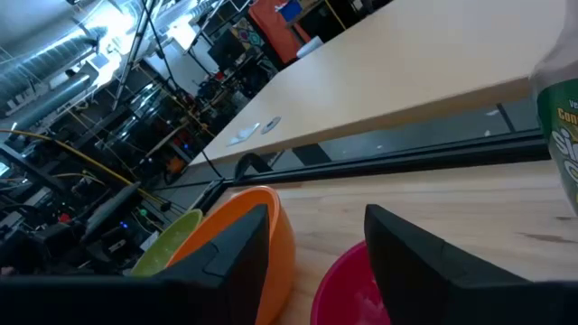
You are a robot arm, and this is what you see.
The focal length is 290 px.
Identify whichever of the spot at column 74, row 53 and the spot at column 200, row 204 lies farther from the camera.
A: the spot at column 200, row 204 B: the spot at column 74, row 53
B
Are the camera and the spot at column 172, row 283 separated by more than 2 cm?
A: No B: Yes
B
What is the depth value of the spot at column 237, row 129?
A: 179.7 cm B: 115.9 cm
B
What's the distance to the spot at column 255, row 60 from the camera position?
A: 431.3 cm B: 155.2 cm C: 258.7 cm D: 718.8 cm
A
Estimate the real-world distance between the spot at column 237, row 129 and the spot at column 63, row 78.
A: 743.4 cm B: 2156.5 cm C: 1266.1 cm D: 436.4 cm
D
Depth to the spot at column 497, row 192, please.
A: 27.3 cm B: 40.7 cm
A
